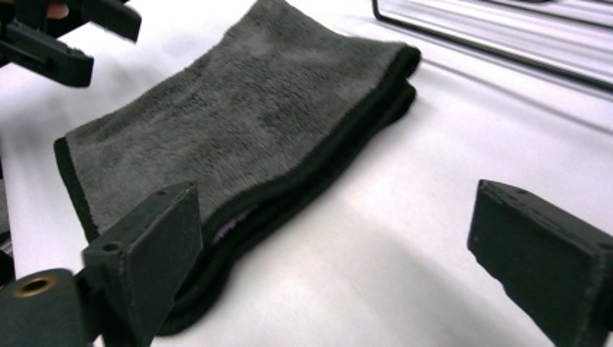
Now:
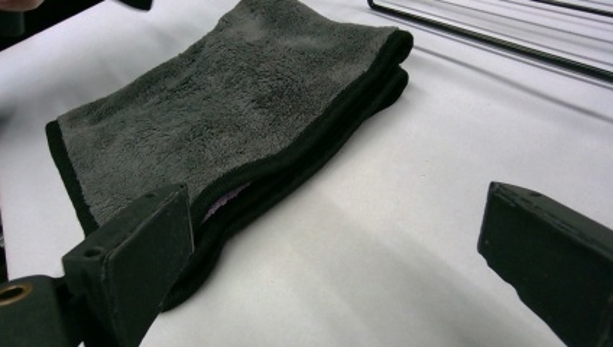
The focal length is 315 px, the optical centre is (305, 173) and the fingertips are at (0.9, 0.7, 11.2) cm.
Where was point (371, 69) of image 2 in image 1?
[379, 86]
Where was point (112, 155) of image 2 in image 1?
[119, 174]
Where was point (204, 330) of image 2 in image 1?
out of view
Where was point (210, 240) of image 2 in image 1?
[218, 263]
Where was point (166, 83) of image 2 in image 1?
[173, 98]
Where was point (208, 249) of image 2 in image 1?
[217, 272]
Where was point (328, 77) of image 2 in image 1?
[336, 94]
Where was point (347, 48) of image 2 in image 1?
[354, 63]
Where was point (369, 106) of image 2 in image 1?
[377, 123]
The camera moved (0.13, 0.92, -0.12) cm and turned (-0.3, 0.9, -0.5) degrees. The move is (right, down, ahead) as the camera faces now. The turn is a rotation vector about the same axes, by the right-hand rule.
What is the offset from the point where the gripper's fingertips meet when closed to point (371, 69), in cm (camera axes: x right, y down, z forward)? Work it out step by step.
Same point in image 1: (379, 86)
Lens distortion: small
With the camera's turn undone = (379, 86) rotated by (0.3, -0.9, 0.5) degrees = (375, 85)
Parallax in y = 85 − 69 = 16 px
Pixels from centre = 85 − 173 = -88 px
Depth = (focal length × move down − pixels from centre × move ahead) ÷ parallax = (315 × 0.92 − (-88) × (-0.12)) ÷ 16 = (289.8 − 10.56) ÷ 16 = 279.24 ÷ 16 = 17.5 cm
Right of the camera = (x − centre x) × depth ÷ focal length = (371 − 305) × 17.5 ÷ 315 = 3.7 cm
Down from the camera = (y − centre y) × depth ÷ focal length = (69 − 173) × 17.5 ÷ 315 = -5.8 cm
From the fingertips = (right, down, depth) − fingertips = (3.7, -5.8, 17.5) − (0.9, 0.7, 11.2) = (2.8, -6.5, 6.3) cm
If I closed now, would that point be between the fingertips? no
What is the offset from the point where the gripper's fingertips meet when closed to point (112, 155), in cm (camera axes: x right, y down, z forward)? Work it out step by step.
Same point in image 1: (119, 174)
Lens distortion: small
With the camera's turn undone = (119, 174) rotated by (0.3, -0.9, 0.5) degrees = (112, 171)
Parallax in y = 171 − 155 = 16 px
Pixels from centre = 171 − 173 = -2 px
Depth = (focal length × move down − pixels from centre × move ahead) ÷ parallax = (315 × 0.92 − (-2) × (-0.12)) ÷ 16 = (289.8 − 0.24) ÷ 16 = 289.56 ÷ 16 = 18.1 cm
Right of the camera = (x − centre x) × depth ÷ focal length = (112 − 305) × 18.1 ÷ 315 = -11.1 cm
Down from the camera = (y − centre y) × depth ÷ focal length = (155 − 173) × 18.1 ÷ 315 = -1.0 cm
From the fingertips = (right, down, depth) − fingertips = (-11.1, -1.0, 18.1) − (0.9, 0.7, 11.2) = (-12.0, -1.7, 6.9) cm
If I closed now, would that point be between the fingertips? no
